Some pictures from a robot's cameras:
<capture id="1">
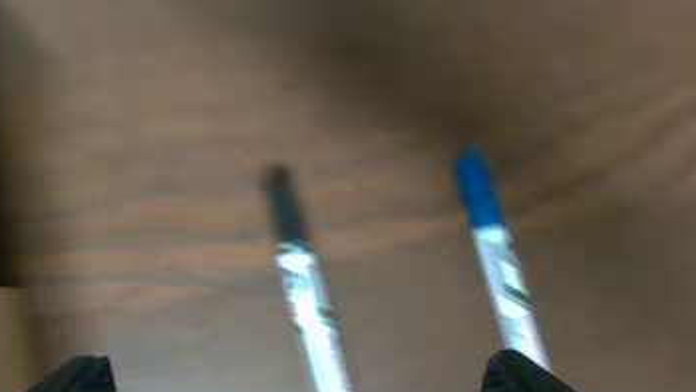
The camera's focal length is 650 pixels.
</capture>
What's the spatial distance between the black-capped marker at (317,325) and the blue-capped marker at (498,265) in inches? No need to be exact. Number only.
4
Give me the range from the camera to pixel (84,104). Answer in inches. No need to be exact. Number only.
13
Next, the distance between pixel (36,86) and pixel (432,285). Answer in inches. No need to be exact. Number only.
9
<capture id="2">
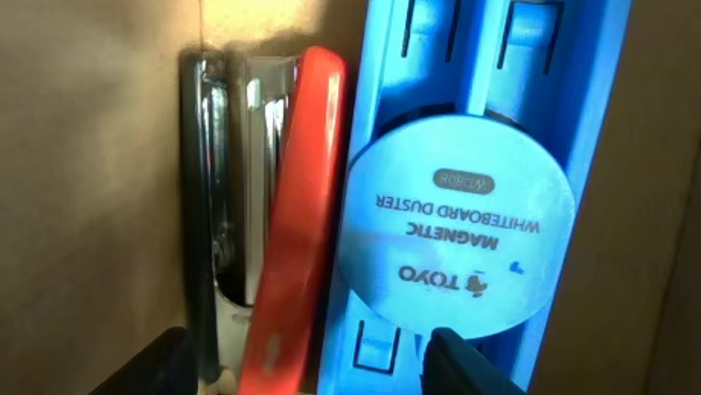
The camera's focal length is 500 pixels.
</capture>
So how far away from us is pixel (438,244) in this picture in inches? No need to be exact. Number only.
4
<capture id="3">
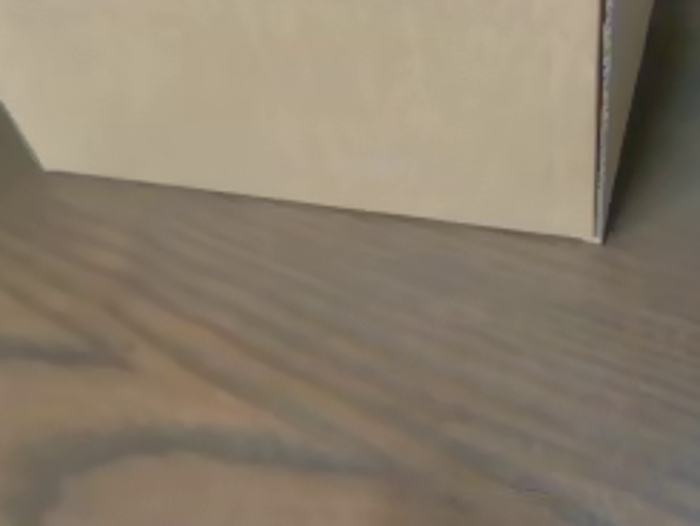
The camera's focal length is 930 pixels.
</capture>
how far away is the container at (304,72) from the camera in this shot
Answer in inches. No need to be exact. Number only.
10
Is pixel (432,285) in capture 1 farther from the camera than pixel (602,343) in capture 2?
Yes.
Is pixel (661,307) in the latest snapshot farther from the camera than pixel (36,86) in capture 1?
No.
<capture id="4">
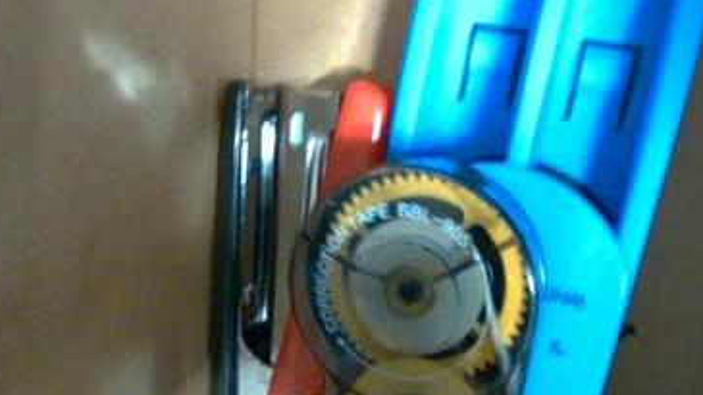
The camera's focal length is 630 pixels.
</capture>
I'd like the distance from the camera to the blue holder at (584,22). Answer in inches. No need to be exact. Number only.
5
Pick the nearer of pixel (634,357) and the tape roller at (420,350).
tape roller at (420,350)
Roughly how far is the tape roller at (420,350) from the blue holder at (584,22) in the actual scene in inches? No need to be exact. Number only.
3
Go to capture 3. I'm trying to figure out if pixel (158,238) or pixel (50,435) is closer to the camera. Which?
pixel (50,435)
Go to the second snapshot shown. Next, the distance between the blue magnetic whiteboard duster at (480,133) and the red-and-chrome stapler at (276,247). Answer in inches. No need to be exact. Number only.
2
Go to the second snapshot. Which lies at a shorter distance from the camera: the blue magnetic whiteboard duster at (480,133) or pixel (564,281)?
blue magnetic whiteboard duster at (480,133)
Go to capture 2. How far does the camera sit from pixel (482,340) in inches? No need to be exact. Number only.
5
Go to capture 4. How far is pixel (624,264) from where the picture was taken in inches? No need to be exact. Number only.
4
